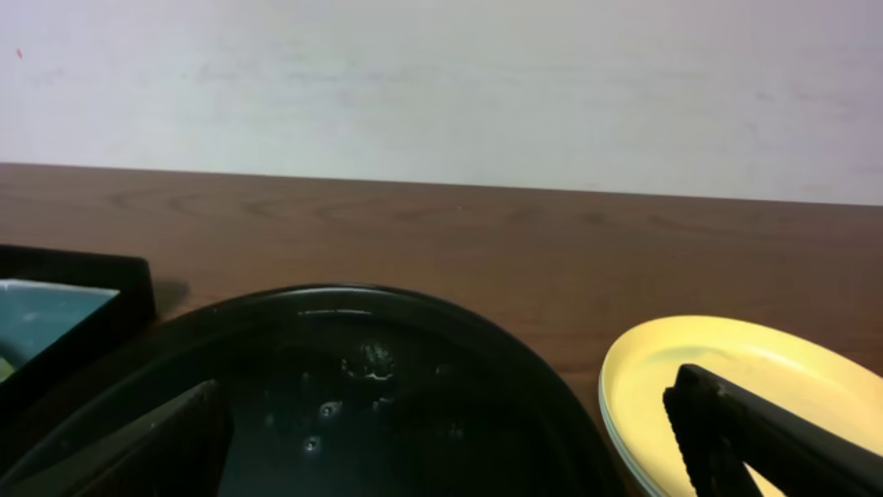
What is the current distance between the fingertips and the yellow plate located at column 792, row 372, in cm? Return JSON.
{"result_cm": 33.0}
